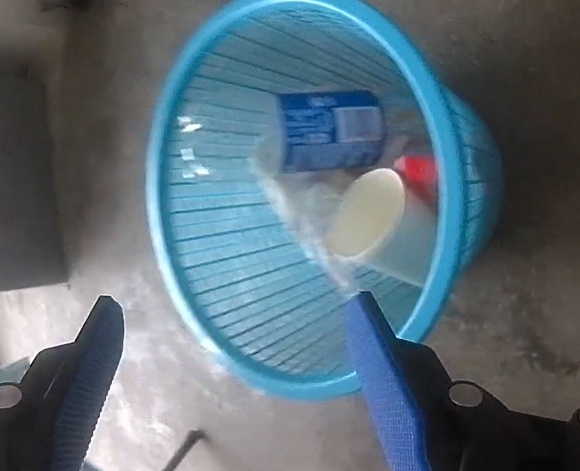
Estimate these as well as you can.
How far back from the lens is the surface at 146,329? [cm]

84.1 cm

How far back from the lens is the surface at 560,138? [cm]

34.6 cm

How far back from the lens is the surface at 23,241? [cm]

102.1 cm

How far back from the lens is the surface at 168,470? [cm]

85.1 cm

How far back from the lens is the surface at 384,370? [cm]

9.1 cm

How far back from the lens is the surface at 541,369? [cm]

38.1 cm

